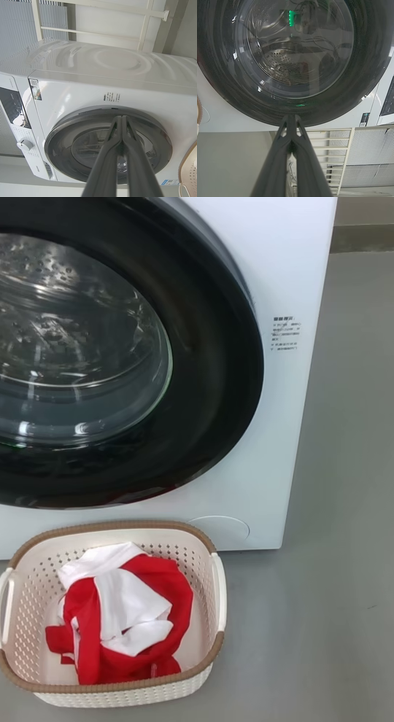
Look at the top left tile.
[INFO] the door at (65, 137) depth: 18.8 inches
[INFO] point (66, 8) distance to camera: 45.7 inches
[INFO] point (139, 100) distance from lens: 15.9 inches
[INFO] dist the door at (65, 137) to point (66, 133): 1.1 inches
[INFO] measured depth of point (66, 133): 18.1 inches
